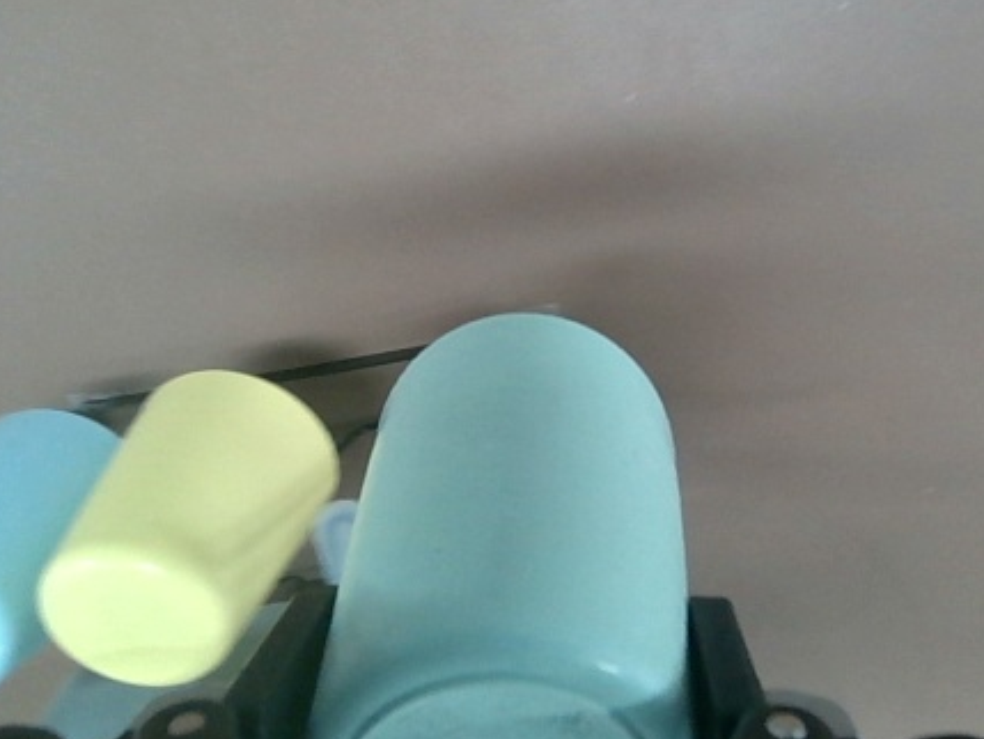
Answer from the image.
- How far should the jaws open to grab the yellow cup at <207, 501>? Reply in plain English.
- The yellow cup at <207, 501> has a width of 65 millimetres.
- Checking: how far is the pale mint green plastic cup at <503, 714> from my camera right now? Reply in plain English.
- The z-distance from the camera to the pale mint green plastic cup at <503, 714> is 127 millimetres.
